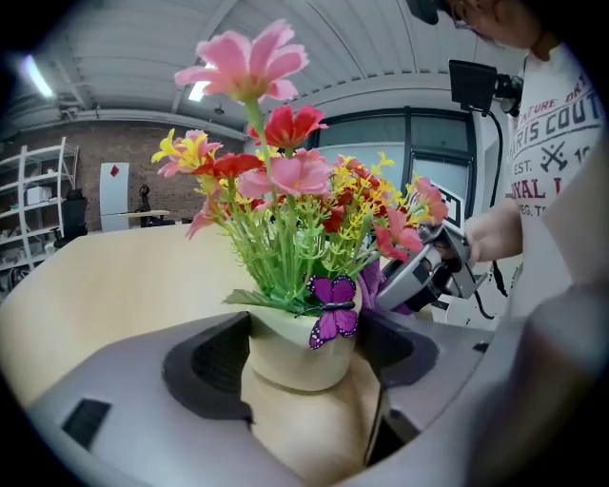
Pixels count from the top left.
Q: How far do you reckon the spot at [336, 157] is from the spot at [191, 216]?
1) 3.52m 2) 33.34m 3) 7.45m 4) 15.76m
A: 1)
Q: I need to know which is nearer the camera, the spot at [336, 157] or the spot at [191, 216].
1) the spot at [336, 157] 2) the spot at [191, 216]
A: 1)
